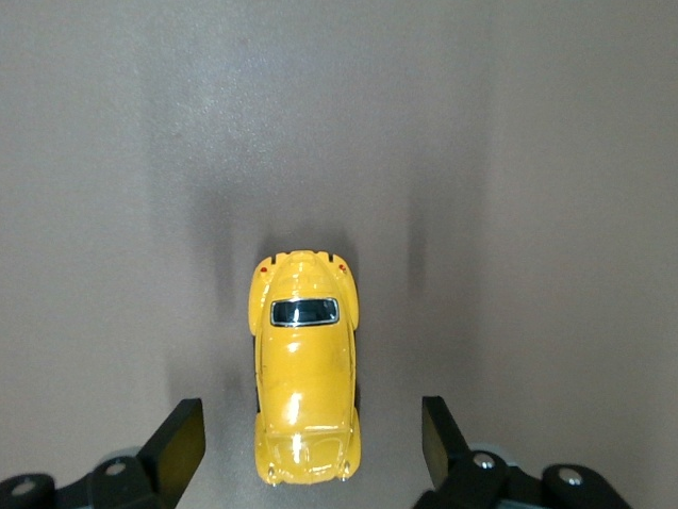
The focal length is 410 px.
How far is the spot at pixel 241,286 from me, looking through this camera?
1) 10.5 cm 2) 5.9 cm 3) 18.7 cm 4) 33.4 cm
3
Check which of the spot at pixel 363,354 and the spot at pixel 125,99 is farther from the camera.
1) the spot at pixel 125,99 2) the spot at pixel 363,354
2
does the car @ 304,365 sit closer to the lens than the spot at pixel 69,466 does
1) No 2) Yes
2
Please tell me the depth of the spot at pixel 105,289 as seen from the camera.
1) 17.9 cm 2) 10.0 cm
1
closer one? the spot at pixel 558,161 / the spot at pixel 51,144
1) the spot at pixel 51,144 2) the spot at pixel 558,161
1
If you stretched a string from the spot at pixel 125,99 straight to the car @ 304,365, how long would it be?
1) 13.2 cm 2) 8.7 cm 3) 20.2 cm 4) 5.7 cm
1
